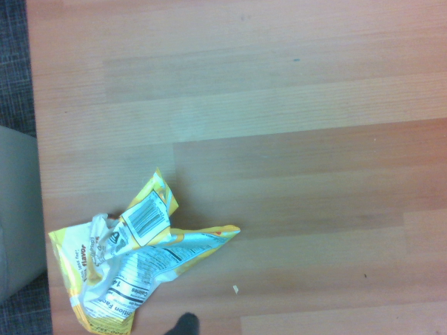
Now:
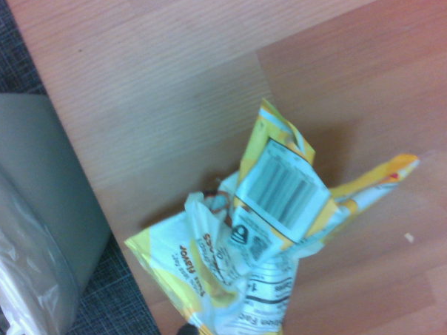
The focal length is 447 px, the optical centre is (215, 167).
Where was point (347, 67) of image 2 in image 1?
[223, 169]
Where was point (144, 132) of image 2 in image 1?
[88, 171]
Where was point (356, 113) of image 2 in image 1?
[222, 198]
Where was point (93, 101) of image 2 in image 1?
[63, 143]
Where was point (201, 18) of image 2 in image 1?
[144, 115]
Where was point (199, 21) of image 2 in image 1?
[143, 116]
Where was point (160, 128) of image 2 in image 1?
[99, 171]
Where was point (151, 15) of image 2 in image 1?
[115, 105]
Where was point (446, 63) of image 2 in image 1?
[282, 184]
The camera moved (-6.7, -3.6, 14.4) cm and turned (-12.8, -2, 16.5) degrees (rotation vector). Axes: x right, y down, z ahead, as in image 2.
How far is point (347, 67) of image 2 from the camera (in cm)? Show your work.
Match in image 1: (223, 169)
Lens distortion: small
Without the rotation = (223, 169) rotated by (12.8, 2, -16.5) degrees = (225, 64)
Parallax in x = 225 - 347 = -122 px
Pixels from centre = 225 - 215 = 10 px
Depth = (focal length * move right - pixels from centre * move ahead) / parallax = (447 * (-6.7) - 10 * 14.4) / (-122) = (-2994.9 - 144) / (-122) = -3138.9 / (-122) = 25.7 cm
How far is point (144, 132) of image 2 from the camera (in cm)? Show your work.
Match in image 1: (88, 171)
Lens distortion: small
Without the rotation = (88, 171) rotated by (12.8, 2, -16.5) degrees = (95, 106)
Parallax in x = 95 - 144 = -49 px
Pixels from centre = 95 - 215 = -120 px
Depth = (focal length * move right - pixels from centre * move ahead) / parallax = (447 * (-6.7) - (-120) * 14.4) / (-49) = (-2994.9 - (-1728)) / (-49) = -1266.9 / (-49) = 25.9 cm
